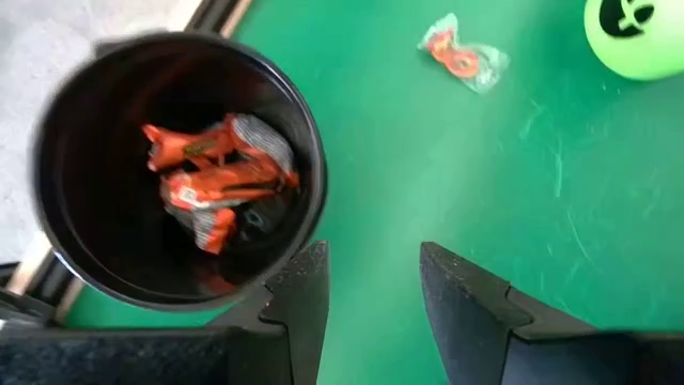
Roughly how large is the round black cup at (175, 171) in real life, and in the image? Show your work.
Physical span ≈ 14.7 cm
Opposite edges: (34, 171), (325, 171)
Apparent span = 325 - 34 = 291 px
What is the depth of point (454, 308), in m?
0.081
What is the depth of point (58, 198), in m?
0.180
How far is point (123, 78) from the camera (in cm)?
19.4
